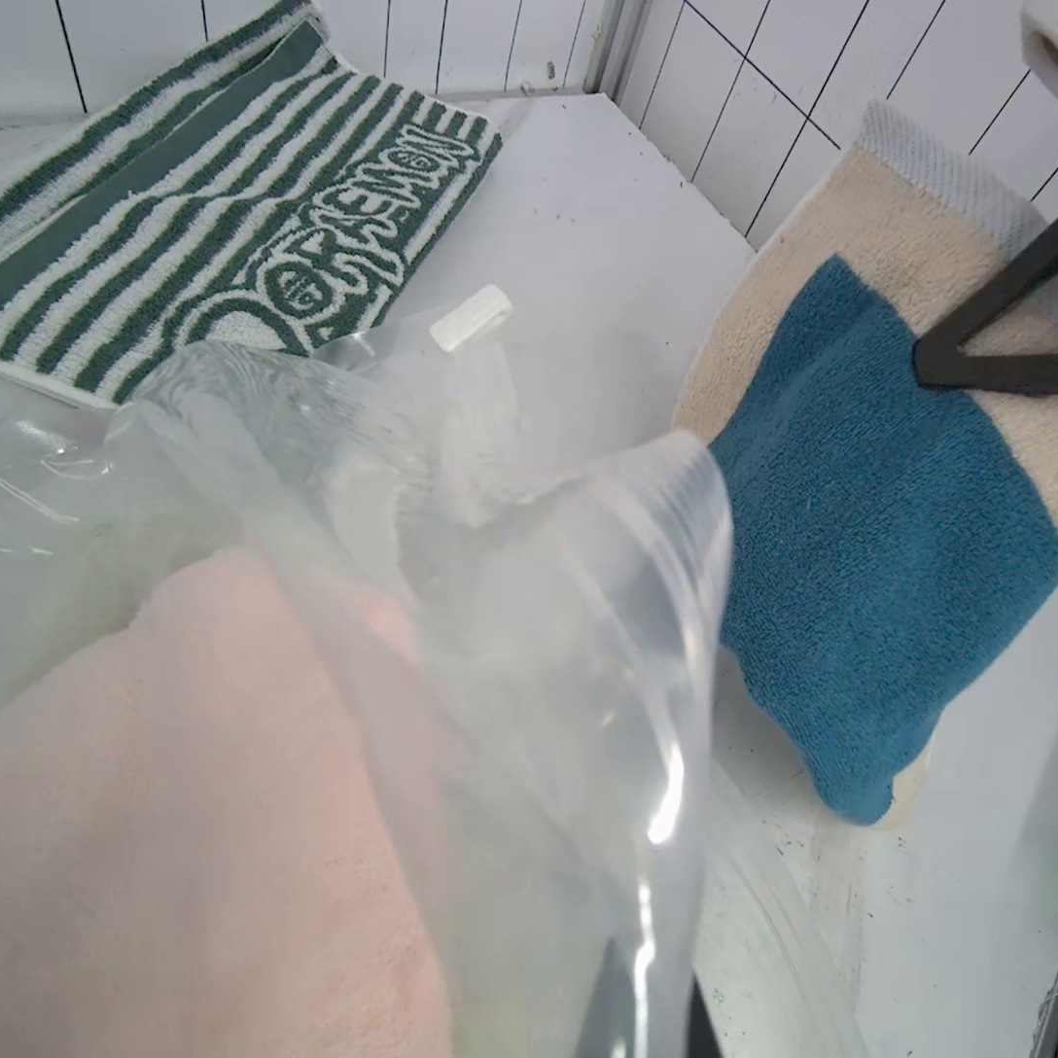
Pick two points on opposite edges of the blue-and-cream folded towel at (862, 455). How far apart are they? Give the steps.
Physical span ≈ 17.9 cm
Opposite edges: (707, 338), (1049, 595)
Apparent span = √((1049 - 707)² + (595 - 338)²) = 428 px
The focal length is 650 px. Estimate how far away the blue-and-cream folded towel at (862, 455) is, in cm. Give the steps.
Distance from the camera = focal length · physical span / apparent span = 650 · 17.9 / 428 = 27.2 cm
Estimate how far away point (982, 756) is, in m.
0.410
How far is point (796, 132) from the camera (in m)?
0.571
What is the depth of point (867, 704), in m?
0.273
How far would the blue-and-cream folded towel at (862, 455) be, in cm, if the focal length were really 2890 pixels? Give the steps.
Distance from the camera = focal length · physical span / apparent span = 2890 · 17.9 / 428 = 120.9 cm
